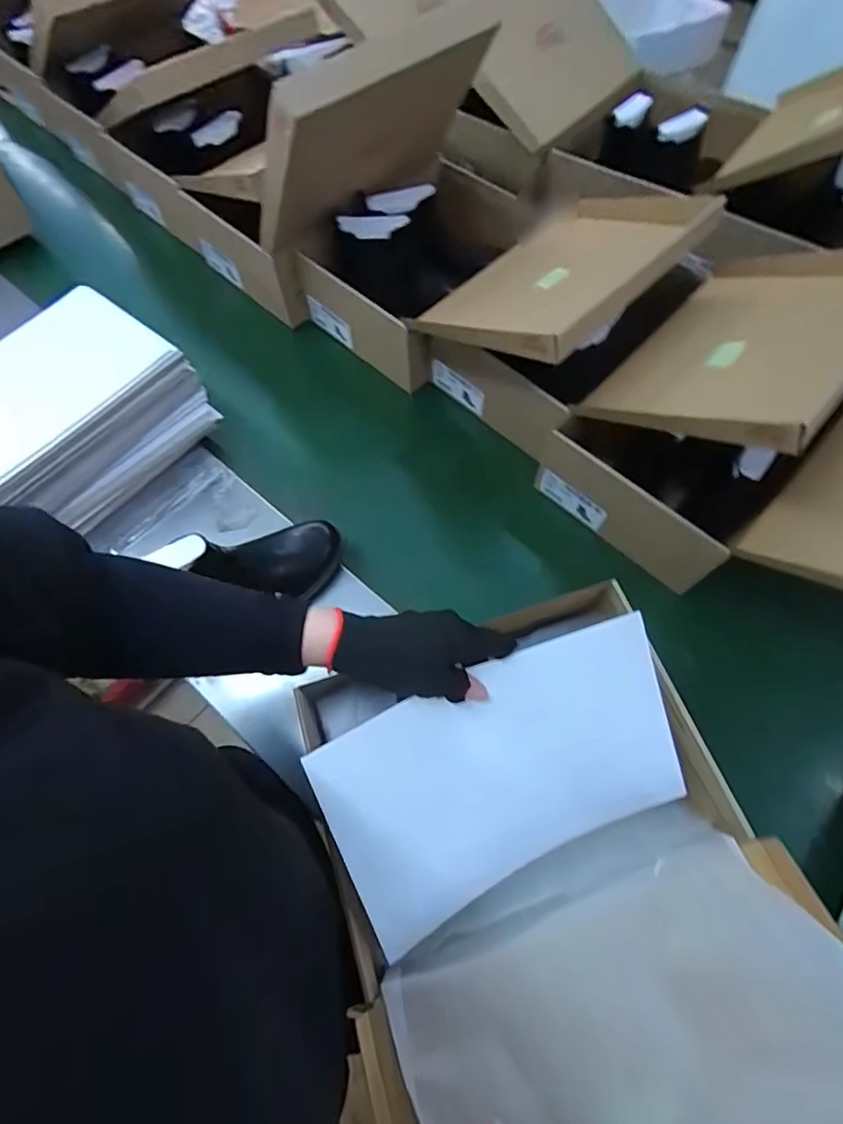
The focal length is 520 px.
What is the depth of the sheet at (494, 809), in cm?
43.2
